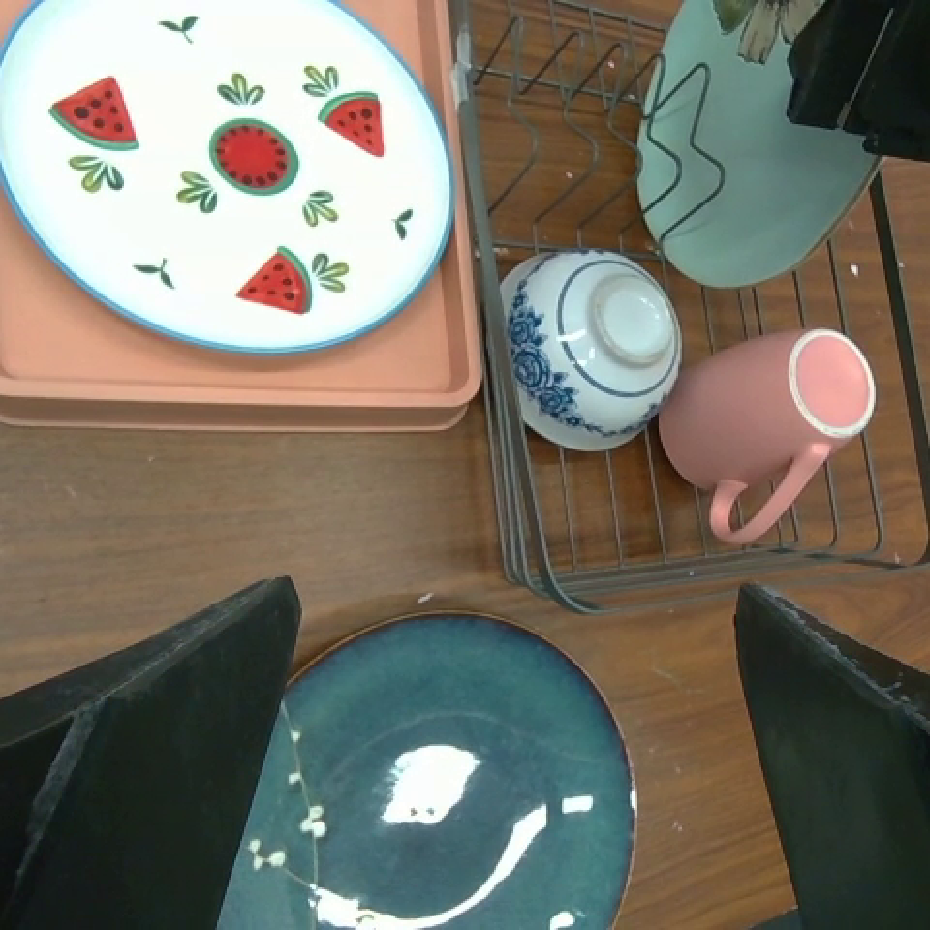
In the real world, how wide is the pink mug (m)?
0.082 metres
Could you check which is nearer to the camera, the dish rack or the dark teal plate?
The dark teal plate
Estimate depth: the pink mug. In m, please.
0.381 metres
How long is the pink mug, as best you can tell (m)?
0.120 metres
